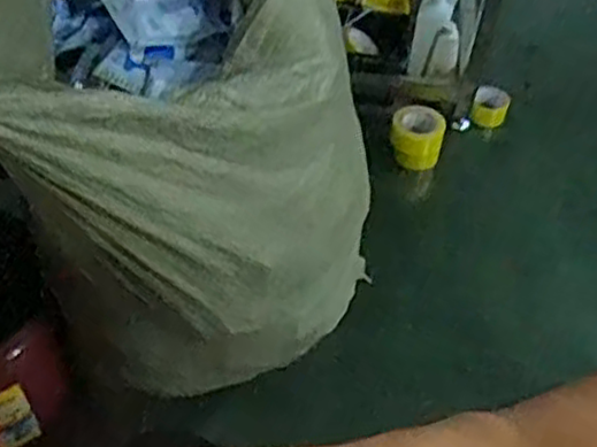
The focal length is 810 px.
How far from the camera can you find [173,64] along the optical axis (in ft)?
3.131

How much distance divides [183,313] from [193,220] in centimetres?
15.1

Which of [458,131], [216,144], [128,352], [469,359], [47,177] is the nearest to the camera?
[47,177]

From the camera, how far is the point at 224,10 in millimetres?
998

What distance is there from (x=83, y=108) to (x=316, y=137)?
302mm

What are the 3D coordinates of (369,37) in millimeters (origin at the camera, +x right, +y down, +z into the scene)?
(172, -456, 2026)

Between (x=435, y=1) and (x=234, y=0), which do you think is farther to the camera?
(x=435, y=1)

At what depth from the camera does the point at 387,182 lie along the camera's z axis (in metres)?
1.918

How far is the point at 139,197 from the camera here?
74.3 cm

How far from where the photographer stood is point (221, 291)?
89.9cm

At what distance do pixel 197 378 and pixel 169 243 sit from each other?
368 mm

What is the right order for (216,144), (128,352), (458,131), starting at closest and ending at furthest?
(216,144) < (128,352) < (458,131)

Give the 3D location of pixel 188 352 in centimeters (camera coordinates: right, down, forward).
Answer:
(-14.2, 16.5, 102.3)

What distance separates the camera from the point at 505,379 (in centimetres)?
159.8

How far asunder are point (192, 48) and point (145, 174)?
0.314 m

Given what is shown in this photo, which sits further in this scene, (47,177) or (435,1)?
(435,1)

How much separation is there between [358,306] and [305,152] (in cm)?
70.3

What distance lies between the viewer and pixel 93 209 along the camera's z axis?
72.4 centimetres

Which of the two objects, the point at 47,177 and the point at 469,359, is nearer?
the point at 47,177

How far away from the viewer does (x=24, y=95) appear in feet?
2.078

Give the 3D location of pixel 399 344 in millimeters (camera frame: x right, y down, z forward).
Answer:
(193, 233, 1568)

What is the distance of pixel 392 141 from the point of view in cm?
186.0

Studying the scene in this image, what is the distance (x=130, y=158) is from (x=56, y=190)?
77 mm
